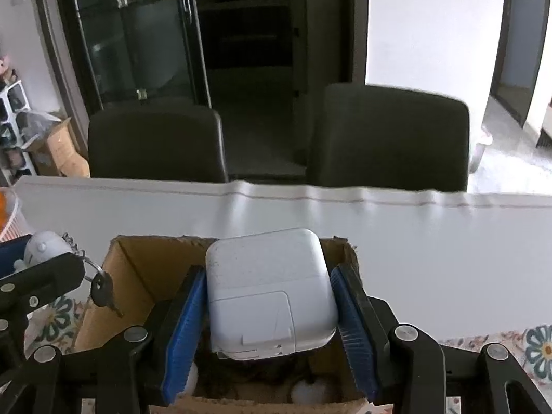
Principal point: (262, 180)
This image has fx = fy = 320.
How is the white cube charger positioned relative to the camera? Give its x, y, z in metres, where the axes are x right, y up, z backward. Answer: (0.000, -0.032, -0.106)
